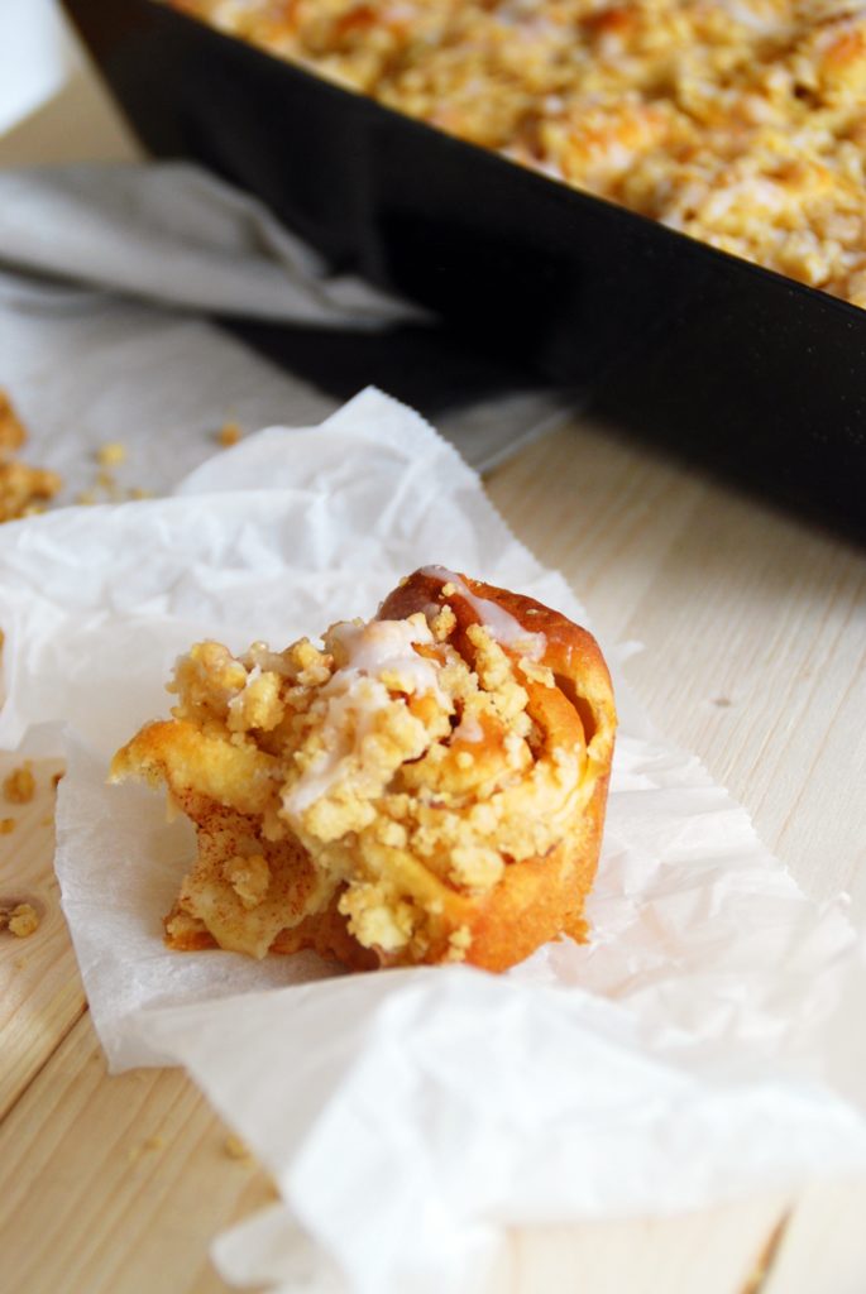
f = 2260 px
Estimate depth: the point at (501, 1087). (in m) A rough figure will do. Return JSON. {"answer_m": 0.32}
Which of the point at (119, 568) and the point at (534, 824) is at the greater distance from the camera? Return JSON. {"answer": "point at (119, 568)"}
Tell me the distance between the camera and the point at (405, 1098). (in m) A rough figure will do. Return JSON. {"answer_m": 0.32}
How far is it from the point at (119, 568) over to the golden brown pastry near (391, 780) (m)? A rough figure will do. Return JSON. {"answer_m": 0.11}
